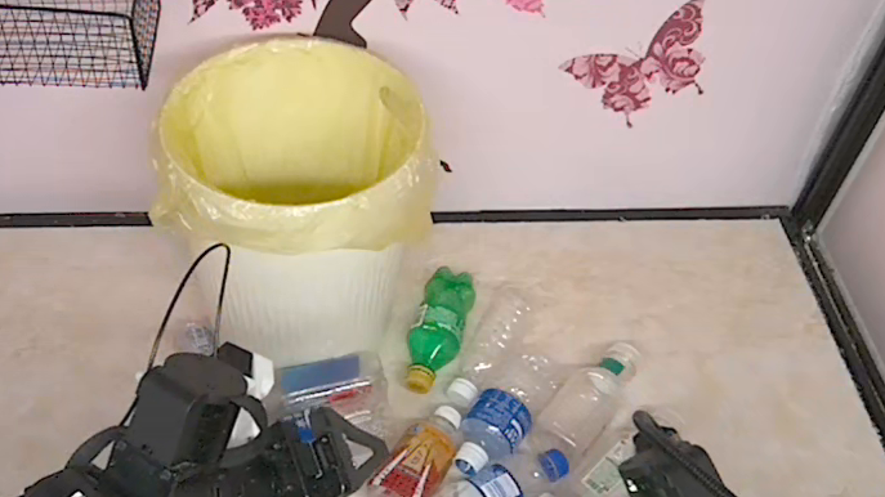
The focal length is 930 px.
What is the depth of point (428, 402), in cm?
103.9
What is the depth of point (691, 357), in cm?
110.1
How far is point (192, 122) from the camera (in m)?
0.98
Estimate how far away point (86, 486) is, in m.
0.57
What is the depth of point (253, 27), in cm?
107.2
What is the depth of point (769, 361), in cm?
109.5
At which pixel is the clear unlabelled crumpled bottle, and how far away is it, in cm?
(501, 341), 104.7 cm
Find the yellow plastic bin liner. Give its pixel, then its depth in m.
(271, 146), 1.079 m
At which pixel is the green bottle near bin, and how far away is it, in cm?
(446, 299), 109.3 cm
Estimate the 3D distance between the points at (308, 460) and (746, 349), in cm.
67.2
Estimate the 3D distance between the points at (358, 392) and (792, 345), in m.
0.53
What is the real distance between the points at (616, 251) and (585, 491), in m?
0.40
